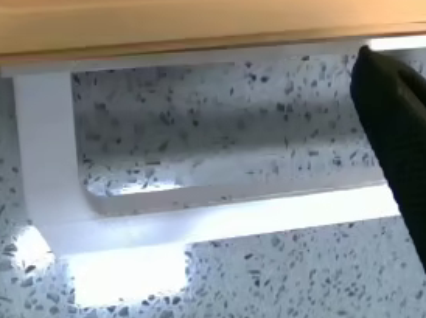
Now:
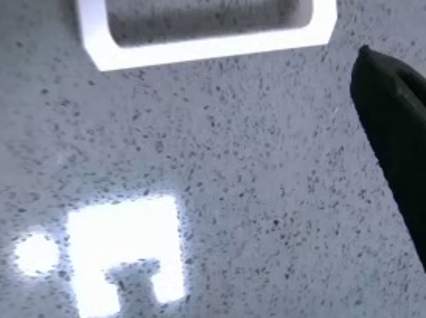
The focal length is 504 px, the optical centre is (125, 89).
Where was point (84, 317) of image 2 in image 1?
out of view
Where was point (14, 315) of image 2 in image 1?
out of view
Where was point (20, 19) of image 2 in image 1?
out of view
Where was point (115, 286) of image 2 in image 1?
out of view
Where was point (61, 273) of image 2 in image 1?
out of view
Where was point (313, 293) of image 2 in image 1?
out of view
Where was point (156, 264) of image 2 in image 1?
out of view
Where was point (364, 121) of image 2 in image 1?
on the gripper
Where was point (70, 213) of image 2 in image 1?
out of view
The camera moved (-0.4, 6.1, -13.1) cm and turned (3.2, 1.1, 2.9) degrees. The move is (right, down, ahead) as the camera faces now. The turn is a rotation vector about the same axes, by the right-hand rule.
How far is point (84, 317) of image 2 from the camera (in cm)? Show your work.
Match in image 1: out of view, so can't triangulate
Depth ≈ 31.4 cm
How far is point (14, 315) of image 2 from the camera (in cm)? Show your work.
Match in image 1: out of view, so can't triangulate
Depth ≈ 30.6 cm
